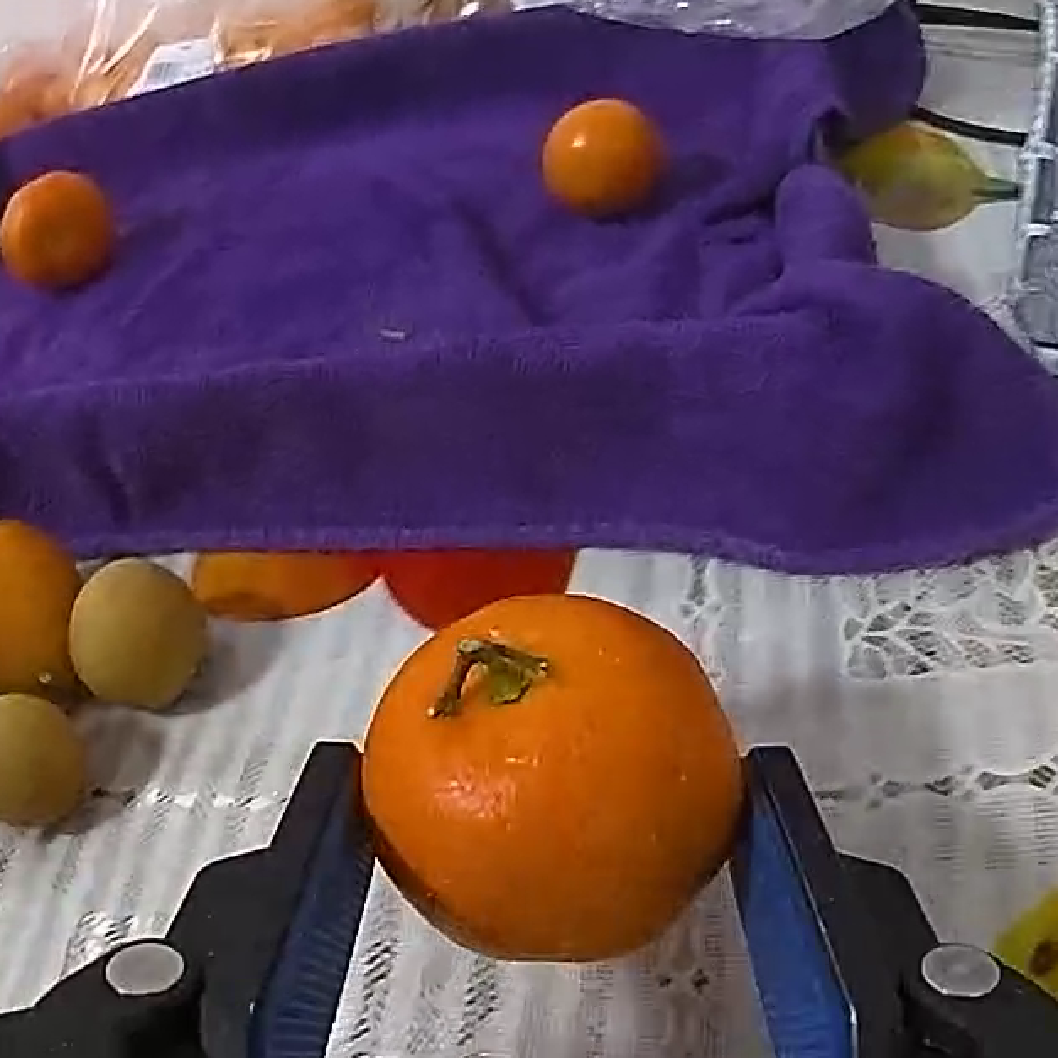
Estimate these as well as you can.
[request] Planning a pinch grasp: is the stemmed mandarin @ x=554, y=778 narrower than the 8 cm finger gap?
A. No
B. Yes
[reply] B
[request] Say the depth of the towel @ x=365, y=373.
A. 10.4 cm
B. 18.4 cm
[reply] B
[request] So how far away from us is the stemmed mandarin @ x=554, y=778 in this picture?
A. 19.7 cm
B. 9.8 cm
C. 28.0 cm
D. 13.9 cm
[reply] B
